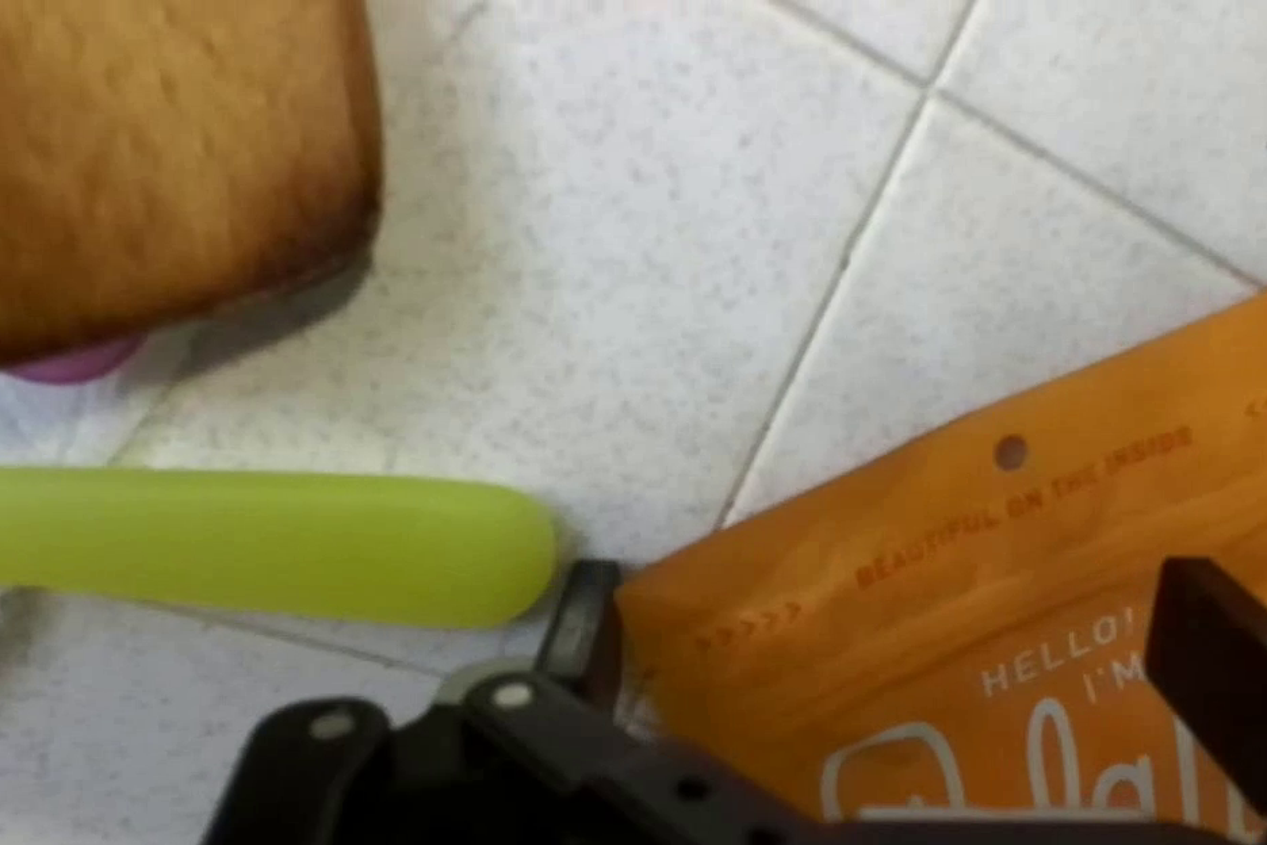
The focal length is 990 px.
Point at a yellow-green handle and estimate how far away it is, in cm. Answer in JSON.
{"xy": [397, 550], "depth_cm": 13.7}
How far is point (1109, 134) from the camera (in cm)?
15.4
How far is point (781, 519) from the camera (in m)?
0.158
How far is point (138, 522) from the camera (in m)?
0.126
